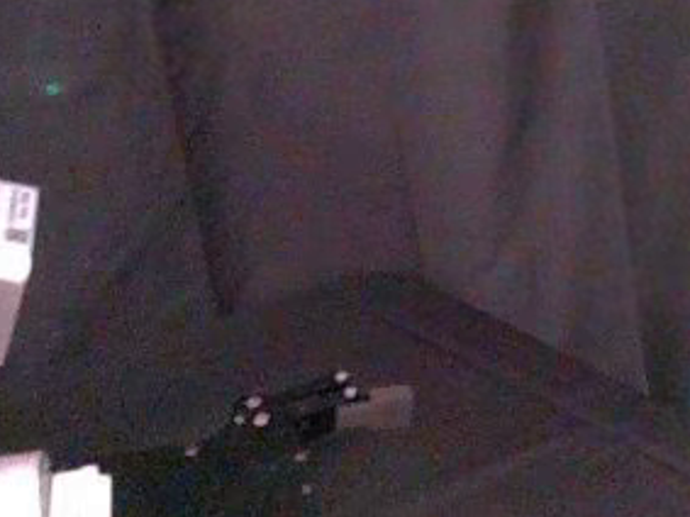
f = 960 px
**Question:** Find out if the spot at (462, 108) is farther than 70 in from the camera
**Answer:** No.

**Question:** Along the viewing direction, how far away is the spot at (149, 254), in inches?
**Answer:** Maybe 31.7 in.

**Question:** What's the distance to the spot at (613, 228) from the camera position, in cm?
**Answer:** 89.1 cm.

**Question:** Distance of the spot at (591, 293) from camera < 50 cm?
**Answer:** No.

